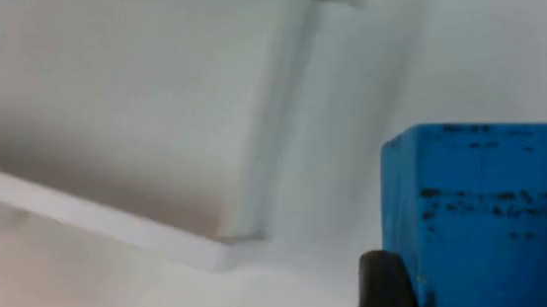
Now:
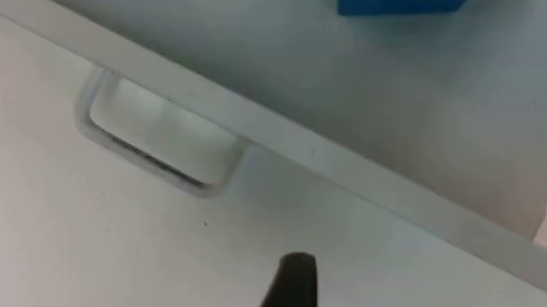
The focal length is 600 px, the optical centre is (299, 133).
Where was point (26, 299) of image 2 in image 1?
out of view
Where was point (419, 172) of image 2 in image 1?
[176, 198]
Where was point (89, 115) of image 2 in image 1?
out of view
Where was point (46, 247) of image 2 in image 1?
out of view
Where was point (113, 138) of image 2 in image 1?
out of view
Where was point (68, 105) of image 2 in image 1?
out of view
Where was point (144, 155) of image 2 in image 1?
out of view
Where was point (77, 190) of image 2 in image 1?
out of view
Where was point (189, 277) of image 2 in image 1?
out of view
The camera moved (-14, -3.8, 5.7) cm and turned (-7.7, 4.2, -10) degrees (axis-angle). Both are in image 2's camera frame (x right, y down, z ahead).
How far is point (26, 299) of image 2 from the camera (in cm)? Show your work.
In image 1: out of view, so can't triangulate
Depth ≈ 24.5 cm
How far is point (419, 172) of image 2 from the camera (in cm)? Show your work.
In image 1: (176, 198)
Lens distortion: small
With the camera's turn undone = (176, 198) rotated by (7.7, -4.2, 10) degrees = (127, 91)
Parallax in x = 127 − 419 = -292 px
Pixels from centre = 127 − 299 = -172 px
Depth = (focal length × move right − pixels from centre × move ahead) ÷ parallax = (600 × (-14) − (-172) × 5.7) ÷ (-292) = (-8400 − (-980.4)) ÷ (-292) = -7419.6 ÷ (-292) = 25.4 cm
